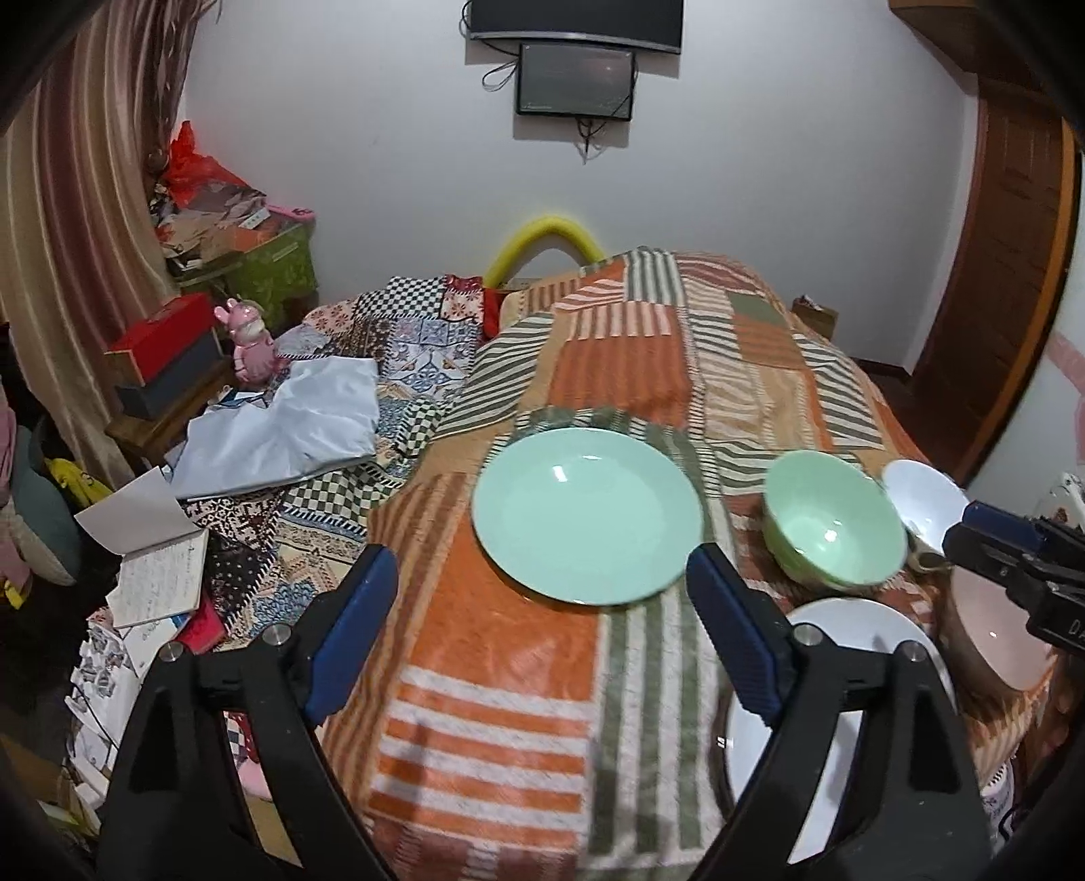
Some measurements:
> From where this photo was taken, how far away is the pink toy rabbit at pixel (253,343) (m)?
0.749 m
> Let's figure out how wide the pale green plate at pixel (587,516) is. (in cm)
18.6 cm
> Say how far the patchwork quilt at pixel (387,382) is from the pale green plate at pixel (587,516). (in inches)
23.2 in
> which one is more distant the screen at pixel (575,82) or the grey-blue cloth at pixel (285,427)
the screen
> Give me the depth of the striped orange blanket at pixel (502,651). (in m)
0.237 m
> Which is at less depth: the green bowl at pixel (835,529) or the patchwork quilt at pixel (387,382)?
the green bowl
